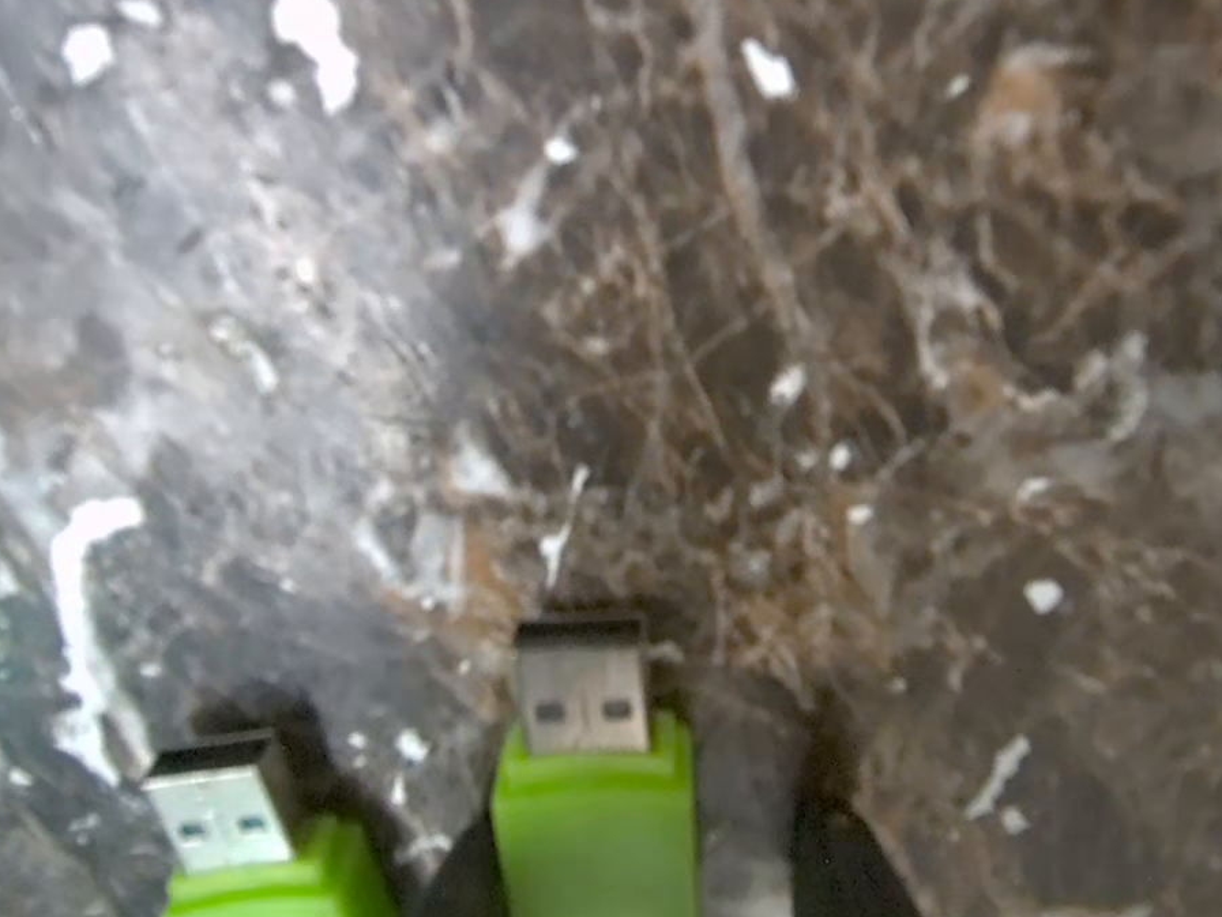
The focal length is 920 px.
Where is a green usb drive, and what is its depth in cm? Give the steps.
Pixel: (596, 825)
Edges: (500, 860), (696, 851)
Span in pixels = √((696 - 500)² + (860 - 851)²) = 196 px
True span ≈ 1.8 cm
Distance = focal length · true span / span in pixels = 920 · 1.8 / 196 = 8.4 cm
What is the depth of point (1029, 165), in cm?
7.1
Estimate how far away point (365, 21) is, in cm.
6.8
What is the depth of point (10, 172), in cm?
7.2
